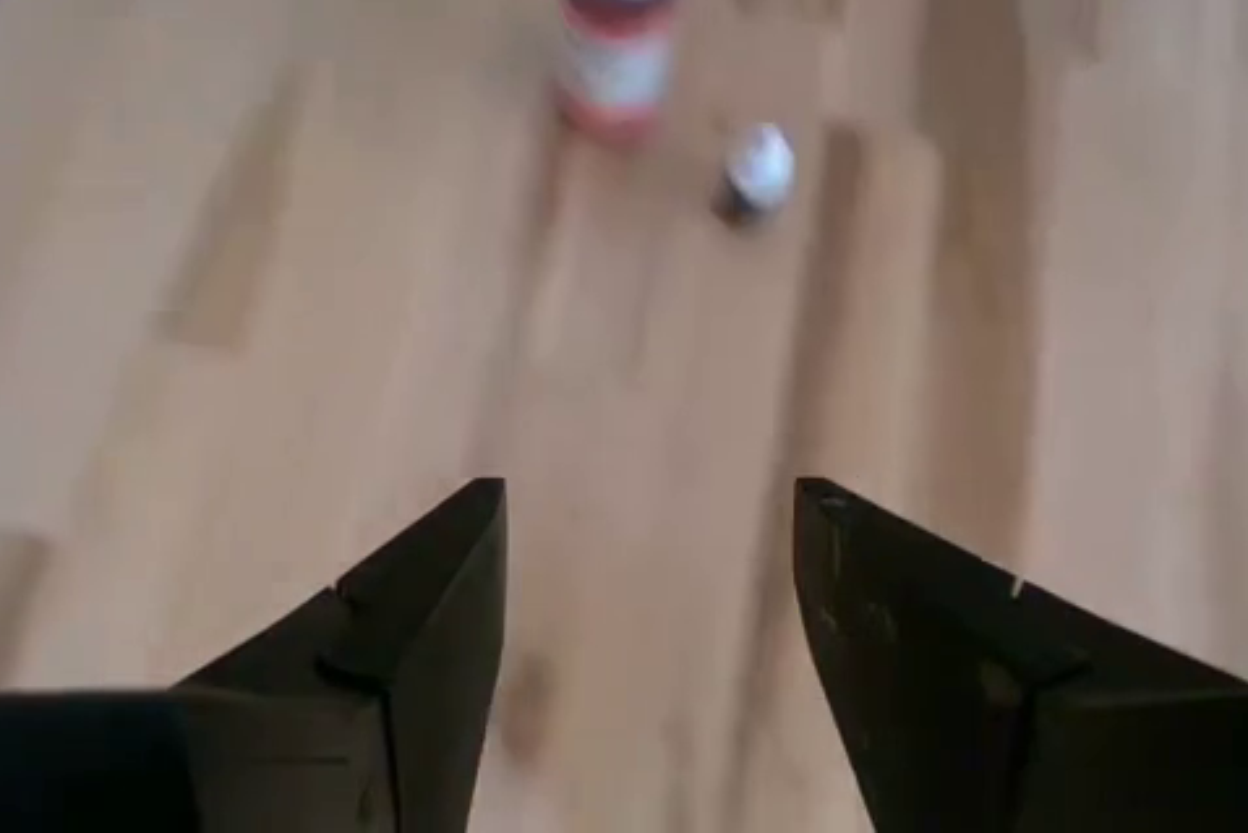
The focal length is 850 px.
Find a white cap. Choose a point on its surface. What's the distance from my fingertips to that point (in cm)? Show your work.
Where the fingertips would meet: at (659, 510), depth ~ 10.9 cm
White cap: at (755, 171), depth ~ 26.3 cm
Forward = object depth - fingertip depth = 26.3 - 10.9 = 15.4 cm
Right of the fingertips ~ 4.5 cm
Down from the fingertips ~ -8.0 cm
Total distance = sqrt(forward**2 + right**2 + down**2) = sqrt(15.4**2 + 4.5**2 + (-8.0)**2) = 17.9 cm
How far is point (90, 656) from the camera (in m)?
0.260
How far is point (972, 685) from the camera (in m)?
0.065
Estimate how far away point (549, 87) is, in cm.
30.8
